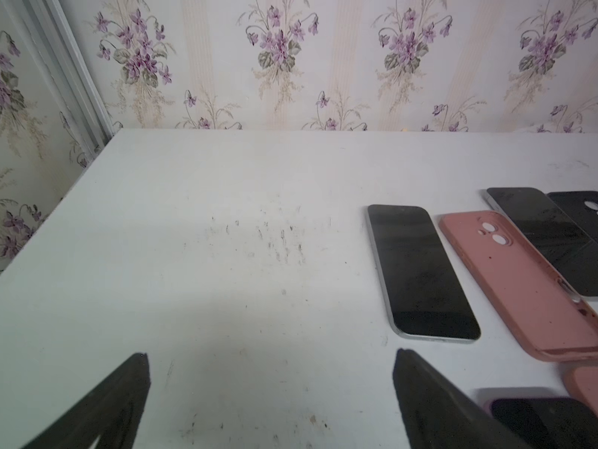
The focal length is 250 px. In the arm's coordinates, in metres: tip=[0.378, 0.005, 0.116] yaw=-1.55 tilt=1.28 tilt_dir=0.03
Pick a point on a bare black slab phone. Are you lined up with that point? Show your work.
Bare black slab phone: at (426, 303)
Spot straight below the gripper: (275, 429)
Error right in the picture ≈ 0.135 m
Error up in the picture ≈ 0.080 m
Picture right, in the arm's axes = (cos(yaw), sin(yaw)) = (cos(-1.55), sin(-1.55)) = (0.021, -1.000)
Picture up, in the arm's axes = (-sin(yaw), cos(yaw)) = (1.000, 0.021)
Move = error right * picture right + error up * picture up = 0.135 * (0.021, -1.000) + 0.080 * (1.000, 0.021) = (0.083, -0.133) m
New position = tip + move = (0.378, 0.005) + (0.083, -0.133) = (0.461, -0.128) m
Distance to move = sqrt(0.083^2 + (-0.133)^2) = 0.157 m
Lined up (within 0.02 m)? 0.157 >= 0.02, so no
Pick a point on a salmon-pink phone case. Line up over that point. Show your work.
Salmon-pink phone case: at (558, 329)
Spot straight below the gripper: (275, 429)
Error right in the picture ≈ 0.240 m
Error up in the picture ≈ 0.060 m
Picture right, in the arm's axes = (cos(yaw), sin(yaw)) = (cos(-1.55), sin(-1.55)) = (0.021, -1.000)
Picture up, in the arm's axes = (-sin(yaw), cos(yaw)) = (1.000, 0.021)
Move = error right * picture right + error up * picture up = 0.240 * (0.021, -1.000) + 0.060 * (1.000, 0.021) = (0.065, -0.239) m
New position = tip + move = (0.378, 0.005) + (0.065, -0.239) = (0.443, -0.234) m
Distance to move = sqrt(0.065^2 + (-0.239)^2) = 0.248 m
Already lined up (within 0.02 m)? 0.248 >= 0.02, so no
